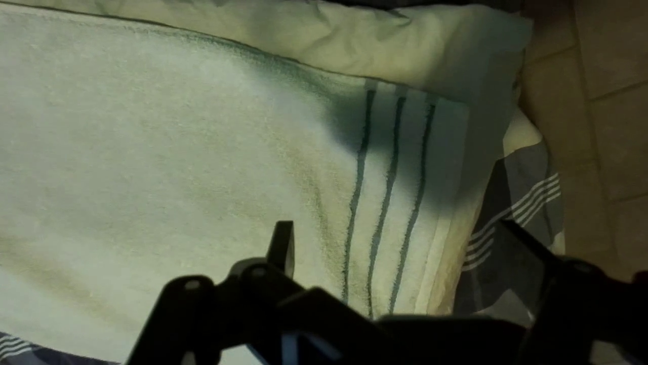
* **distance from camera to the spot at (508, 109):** 31.7 centimeters
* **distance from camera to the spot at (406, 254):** 30.6 centimeters
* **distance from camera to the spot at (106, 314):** 36.5 centimeters
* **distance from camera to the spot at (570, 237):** 105.5 centimeters
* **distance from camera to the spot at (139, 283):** 34.6 centimeters
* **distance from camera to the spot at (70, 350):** 38.6 centimeters
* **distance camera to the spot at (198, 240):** 32.0 centimeters
